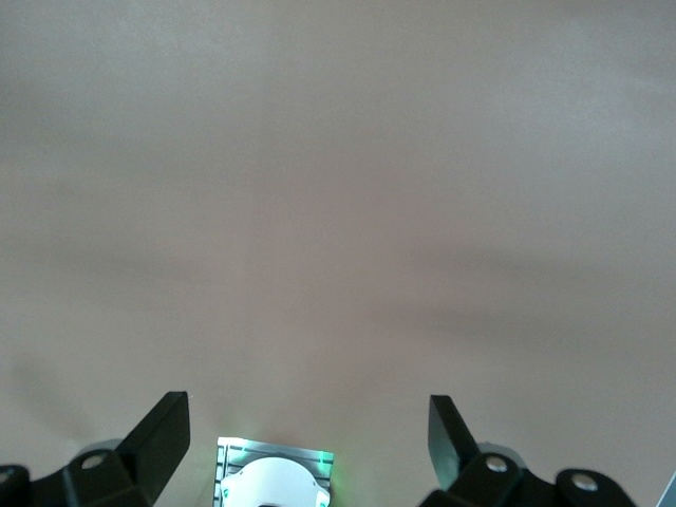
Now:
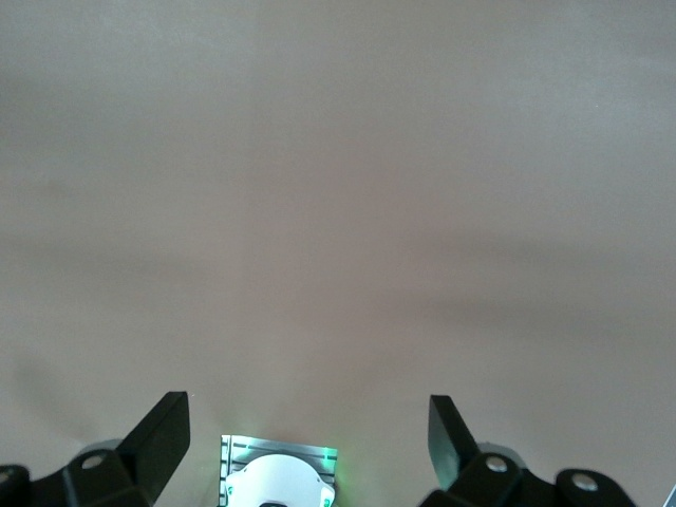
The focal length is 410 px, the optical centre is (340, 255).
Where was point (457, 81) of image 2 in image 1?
[462, 95]
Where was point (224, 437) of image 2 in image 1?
[220, 440]
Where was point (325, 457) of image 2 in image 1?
[321, 461]
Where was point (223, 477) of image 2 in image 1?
[218, 480]
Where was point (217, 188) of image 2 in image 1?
[224, 191]
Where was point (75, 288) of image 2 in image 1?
[78, 287]
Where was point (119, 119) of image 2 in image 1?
[131, 121]
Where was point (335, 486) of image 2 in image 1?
[330, 490]
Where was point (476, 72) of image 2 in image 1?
[481, 86]
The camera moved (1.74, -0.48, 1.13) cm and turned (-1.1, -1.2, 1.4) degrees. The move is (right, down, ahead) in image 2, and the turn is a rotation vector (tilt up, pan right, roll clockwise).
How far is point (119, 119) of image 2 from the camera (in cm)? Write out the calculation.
In image 1: (131, 121)
Lens distortion: small
Corrected for the turn = (131, 121) rotated by (1.1, 1.2, -1.4) degrees = (137, 119)
Parallax in x = 137 - 119 = 18 px
Pixels from centre = 137 - 340 = -203 px
Depth = (focal length × move right - pixels from centre × move ahead) / parallax = (410 × 1.74 - (-203) × 1.13) / 18 = (713.4 - (-229.39)) / 18 = 942.79 / 18 = 52.4 cm
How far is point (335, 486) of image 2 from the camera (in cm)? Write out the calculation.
In image 1: (330, 490)
Lens distortion: small
Corrected for the turn = (330, 490) rotated by (1.1, 1.2, -1.4) degrees = (344, 480)
Parallax in x = 344 - 335 = 9 px, too small to triangulate
Depth by eye ≈ 71.2 cm
